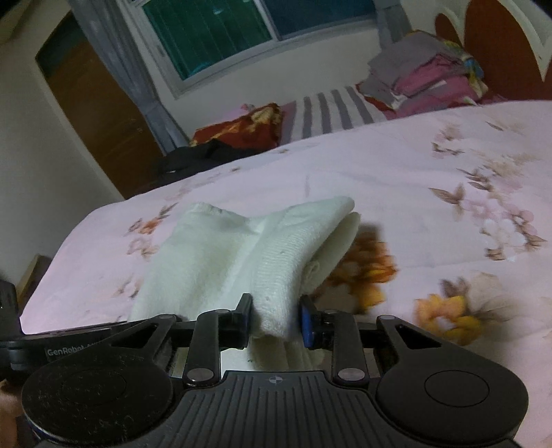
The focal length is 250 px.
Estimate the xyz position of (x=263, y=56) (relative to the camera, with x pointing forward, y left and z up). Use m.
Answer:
(1.499, 0.080, 1.297)

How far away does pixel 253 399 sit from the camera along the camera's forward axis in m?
0.049

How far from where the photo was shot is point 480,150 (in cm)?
28.5

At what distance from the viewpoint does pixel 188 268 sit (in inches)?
7.55

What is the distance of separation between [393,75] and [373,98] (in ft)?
0.617

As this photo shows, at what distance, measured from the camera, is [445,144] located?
32.4 centimetres

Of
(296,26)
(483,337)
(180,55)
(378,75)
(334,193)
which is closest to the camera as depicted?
(483,337)

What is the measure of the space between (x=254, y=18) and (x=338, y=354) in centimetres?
202.5

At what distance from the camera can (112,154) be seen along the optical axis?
2.093m

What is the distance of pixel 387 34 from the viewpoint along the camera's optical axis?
1.183 meters

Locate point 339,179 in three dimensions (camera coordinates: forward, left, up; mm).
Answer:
(363, -96, 87)

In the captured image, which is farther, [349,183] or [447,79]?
[447,79]

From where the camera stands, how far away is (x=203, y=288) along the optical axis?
180 millimetres

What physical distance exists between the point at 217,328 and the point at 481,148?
0.434 m

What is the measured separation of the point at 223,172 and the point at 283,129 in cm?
93.3

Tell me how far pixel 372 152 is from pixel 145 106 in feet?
6.364

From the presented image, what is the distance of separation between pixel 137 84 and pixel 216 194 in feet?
5.818

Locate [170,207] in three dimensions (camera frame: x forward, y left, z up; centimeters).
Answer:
(51.1, 21.9, 6.6)

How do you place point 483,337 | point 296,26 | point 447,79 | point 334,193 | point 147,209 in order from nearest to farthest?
point 483,337 → point 334,193 → point 147,209 → point 447,79 → point 296,26

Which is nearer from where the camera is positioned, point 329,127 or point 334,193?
point 334,193

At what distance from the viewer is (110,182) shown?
7.670 ft

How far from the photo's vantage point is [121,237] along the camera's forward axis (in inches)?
20.15
